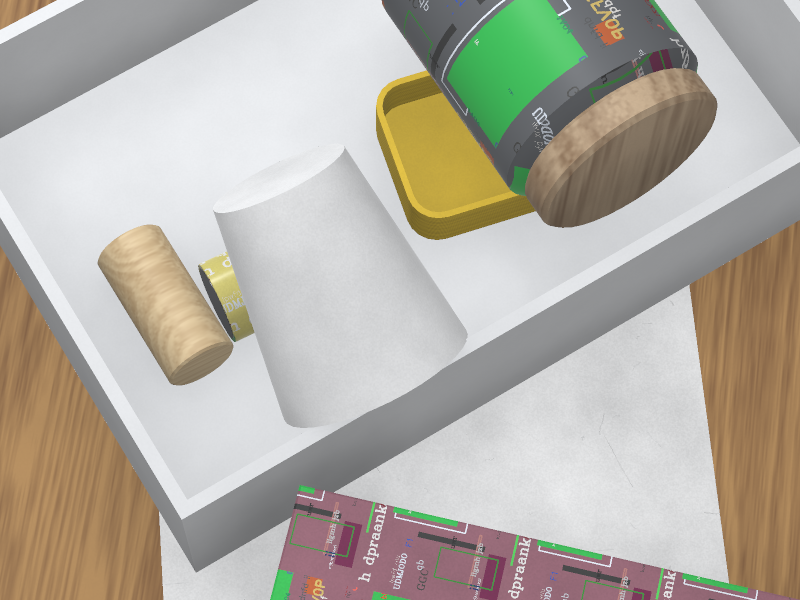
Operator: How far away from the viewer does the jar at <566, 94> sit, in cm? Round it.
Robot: 87 cm
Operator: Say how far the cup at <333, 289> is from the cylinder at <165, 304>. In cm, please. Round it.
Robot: 10 cm
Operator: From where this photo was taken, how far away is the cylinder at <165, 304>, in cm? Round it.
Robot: 92 cm
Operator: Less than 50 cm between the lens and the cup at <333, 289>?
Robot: nope
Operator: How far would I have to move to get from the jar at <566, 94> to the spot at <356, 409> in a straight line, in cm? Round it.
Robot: 14 cm
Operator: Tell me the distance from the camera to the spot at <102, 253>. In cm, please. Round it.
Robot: 93 cm
